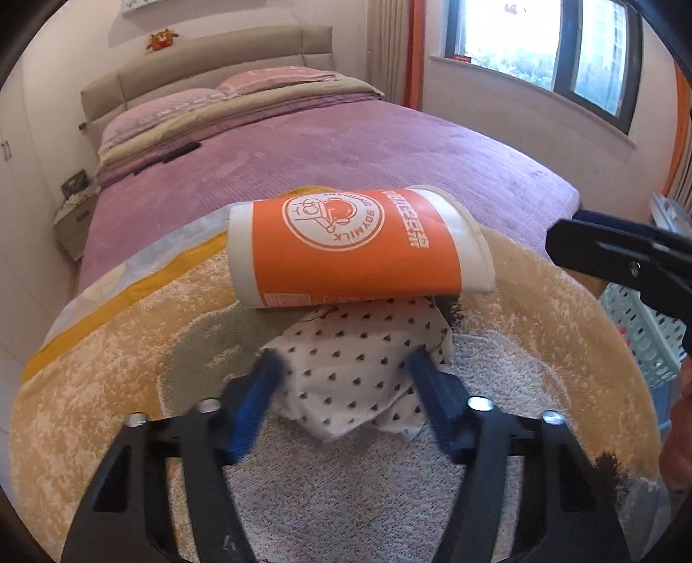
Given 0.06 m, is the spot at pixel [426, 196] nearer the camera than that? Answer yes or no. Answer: no
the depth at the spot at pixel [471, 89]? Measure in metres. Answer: 1.385 m
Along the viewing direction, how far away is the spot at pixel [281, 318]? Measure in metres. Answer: 0.134 m
